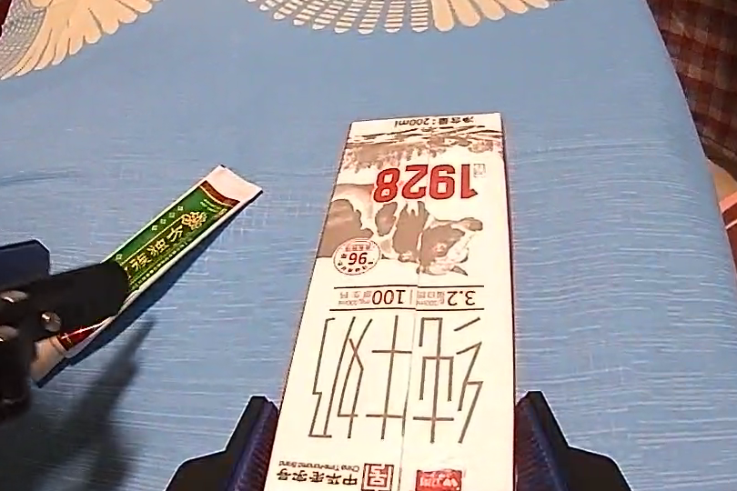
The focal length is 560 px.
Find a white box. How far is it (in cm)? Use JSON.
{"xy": [392, 443], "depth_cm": 10.0}
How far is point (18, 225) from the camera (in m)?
0.219
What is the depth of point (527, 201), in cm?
18.9
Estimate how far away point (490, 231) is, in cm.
13.0
